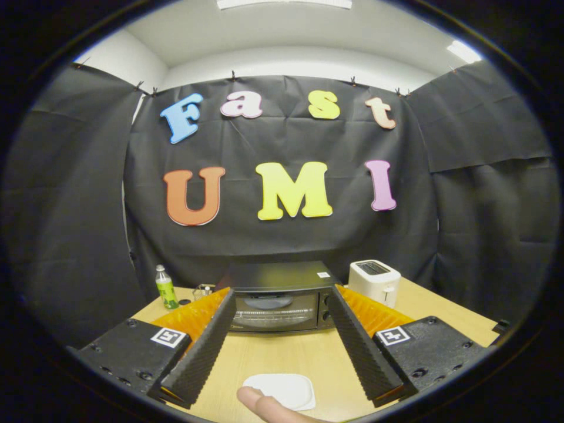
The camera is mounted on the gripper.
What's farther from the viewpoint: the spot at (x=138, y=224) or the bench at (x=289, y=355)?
the spot at (x=138, y=224)
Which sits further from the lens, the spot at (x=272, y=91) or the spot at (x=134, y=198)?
the spot at (x=272, y=91)
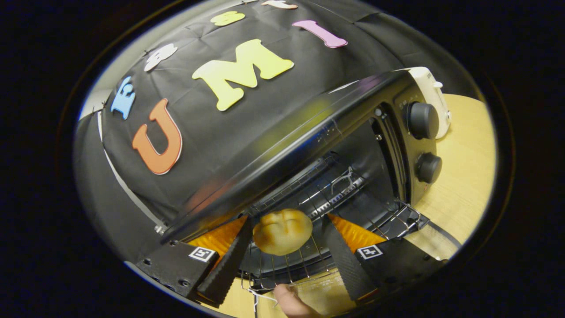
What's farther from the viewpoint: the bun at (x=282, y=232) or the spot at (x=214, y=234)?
the bun at (x=282, y=232)
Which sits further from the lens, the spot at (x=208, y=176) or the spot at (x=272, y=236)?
the spot at (x=208, y=176)
